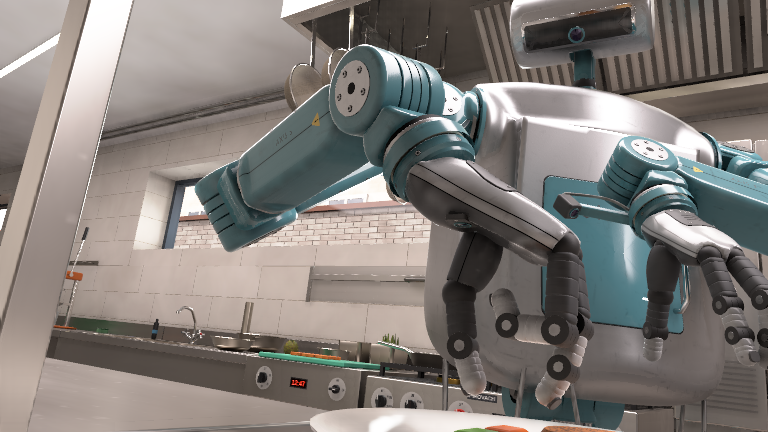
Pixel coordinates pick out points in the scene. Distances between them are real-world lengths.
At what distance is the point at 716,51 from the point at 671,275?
1.94m

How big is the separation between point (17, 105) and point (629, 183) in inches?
190.59

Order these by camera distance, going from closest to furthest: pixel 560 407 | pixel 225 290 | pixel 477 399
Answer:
1. pixel 560 407
2. pixel 477 399
3. pixel 225 290

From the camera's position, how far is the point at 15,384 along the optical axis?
0.25 m

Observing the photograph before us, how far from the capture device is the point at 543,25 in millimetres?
832

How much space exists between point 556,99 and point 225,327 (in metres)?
3.13

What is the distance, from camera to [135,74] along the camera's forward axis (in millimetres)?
3515

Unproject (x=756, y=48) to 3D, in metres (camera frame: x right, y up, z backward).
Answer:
(1.339, 0.602, -1.993)

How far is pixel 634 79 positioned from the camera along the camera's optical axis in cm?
223.7

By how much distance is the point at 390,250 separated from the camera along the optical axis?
9.765 ft

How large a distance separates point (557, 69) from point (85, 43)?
231.4cm

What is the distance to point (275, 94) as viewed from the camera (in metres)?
3.58

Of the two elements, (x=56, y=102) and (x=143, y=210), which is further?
(x=143, y=210)

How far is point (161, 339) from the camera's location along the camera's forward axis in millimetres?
3805

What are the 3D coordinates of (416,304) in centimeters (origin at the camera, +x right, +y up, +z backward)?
(16.4, -44.7, -279.9)

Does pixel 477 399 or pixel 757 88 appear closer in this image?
pixel 477 399

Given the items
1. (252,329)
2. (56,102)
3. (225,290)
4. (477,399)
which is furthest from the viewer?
(225,290)

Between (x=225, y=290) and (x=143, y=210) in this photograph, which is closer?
(x=225, y=290)

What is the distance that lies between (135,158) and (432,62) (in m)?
2.93

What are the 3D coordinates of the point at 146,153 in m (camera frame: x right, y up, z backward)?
(-1.962, 0.516, -4.581)

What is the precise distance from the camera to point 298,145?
18.16 inches

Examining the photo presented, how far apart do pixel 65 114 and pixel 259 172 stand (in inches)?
9.29

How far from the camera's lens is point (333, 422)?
0.29 metres
